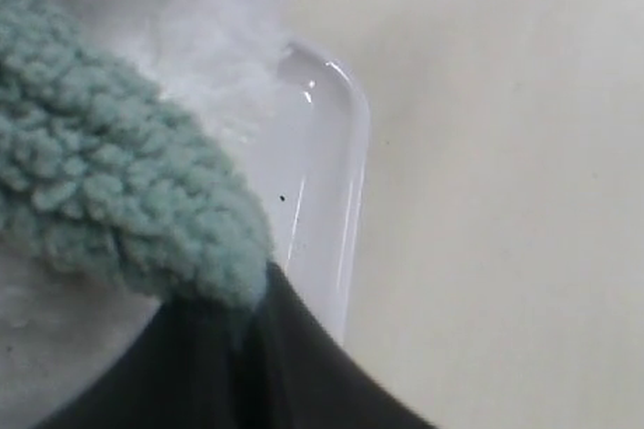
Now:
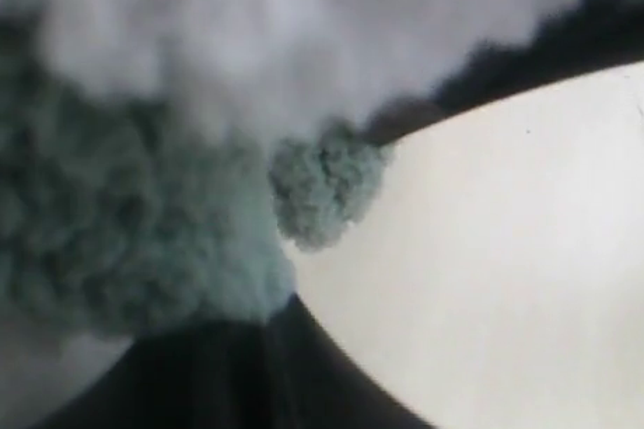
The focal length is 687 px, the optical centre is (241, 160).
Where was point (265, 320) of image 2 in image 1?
on the gripper
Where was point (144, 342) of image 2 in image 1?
on the gripper
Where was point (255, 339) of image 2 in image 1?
on the gripper
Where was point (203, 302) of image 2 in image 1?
on the gripper
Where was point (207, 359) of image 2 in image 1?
on the gripper
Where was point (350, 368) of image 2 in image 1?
on the gripper
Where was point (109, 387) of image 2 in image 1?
on the gripper
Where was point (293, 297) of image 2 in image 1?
on the gripper
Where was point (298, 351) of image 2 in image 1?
on the gripper
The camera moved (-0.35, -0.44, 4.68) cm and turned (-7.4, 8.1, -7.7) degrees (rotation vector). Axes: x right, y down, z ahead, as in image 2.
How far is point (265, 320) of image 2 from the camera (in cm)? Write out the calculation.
Same point in image 1: it moves with the camera, so can't triangulate
Depth by eye ~ 9.4 cm
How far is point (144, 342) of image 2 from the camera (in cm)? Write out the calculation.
Same point in image 1: it moves with the camera, so can't triangulate
Depth by eye ~ 8.6 cm
